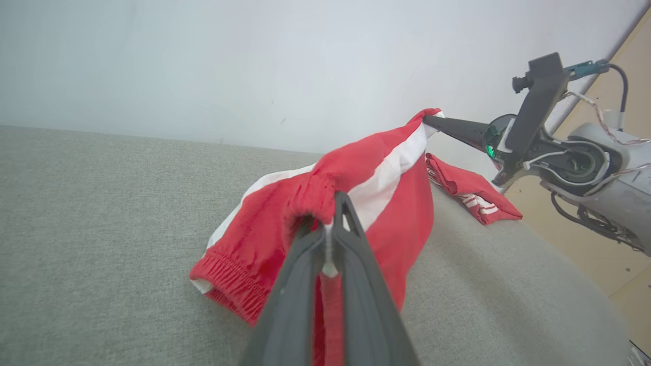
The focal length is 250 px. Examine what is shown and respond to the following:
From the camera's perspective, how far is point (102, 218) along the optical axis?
0.627 feet

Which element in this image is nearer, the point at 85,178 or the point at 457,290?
the point at 85,178

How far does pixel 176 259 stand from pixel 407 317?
0.201 meters

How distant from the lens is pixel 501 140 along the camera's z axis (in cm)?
23.2

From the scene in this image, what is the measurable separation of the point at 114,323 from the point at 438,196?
0.467m

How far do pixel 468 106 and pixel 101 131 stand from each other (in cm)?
93.9

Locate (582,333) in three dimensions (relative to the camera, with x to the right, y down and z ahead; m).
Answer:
(0.340, 0.187, 0.304)

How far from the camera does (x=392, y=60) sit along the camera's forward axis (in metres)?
0.574

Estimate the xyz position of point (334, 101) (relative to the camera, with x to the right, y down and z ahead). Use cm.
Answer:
(1.8, -21.6, 57.6)

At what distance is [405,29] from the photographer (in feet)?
1.774

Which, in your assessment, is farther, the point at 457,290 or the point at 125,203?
the point at 457,290

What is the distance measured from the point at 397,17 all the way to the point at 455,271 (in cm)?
52.1

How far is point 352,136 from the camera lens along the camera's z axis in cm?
65.9

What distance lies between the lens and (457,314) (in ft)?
0.805

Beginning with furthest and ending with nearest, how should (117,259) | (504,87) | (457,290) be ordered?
(504,87) > (457,290) > (117,259)

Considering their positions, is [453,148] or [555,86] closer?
[555,86]

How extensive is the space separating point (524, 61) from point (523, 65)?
1.6cm

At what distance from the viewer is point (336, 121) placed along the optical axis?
611mm

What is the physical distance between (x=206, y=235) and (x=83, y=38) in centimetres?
38.9

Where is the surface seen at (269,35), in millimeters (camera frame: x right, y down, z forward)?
(-104, -288, 442)

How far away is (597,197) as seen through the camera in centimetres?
19.8

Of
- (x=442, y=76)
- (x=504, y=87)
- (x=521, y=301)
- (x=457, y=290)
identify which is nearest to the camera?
(x=457, y=290)

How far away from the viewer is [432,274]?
27.6 centimetres
